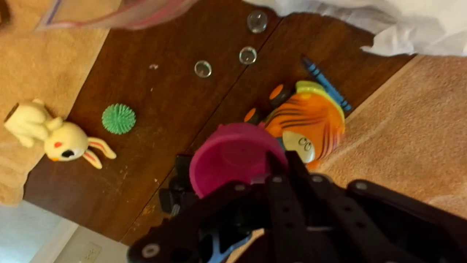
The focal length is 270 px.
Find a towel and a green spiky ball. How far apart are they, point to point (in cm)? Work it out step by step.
Towel: at (43, 65), depth ≈ 32.8 cm
Green spiky ball: at (118, 118), depth ≈ 33.9 cm
Offset across the image ≈ 10.9 cm
Depth offset = 33.9 - 32.8 = 1.1 cm
Straight-line distance = √(offset across the image² + depth offset²) = √(10.9² + 1.1²) = 11.0 cm
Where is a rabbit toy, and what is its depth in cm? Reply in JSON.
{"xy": [60, 137], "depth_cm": 35.2}
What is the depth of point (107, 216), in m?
0.522
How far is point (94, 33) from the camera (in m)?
0.297
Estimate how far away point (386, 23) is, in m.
0.240
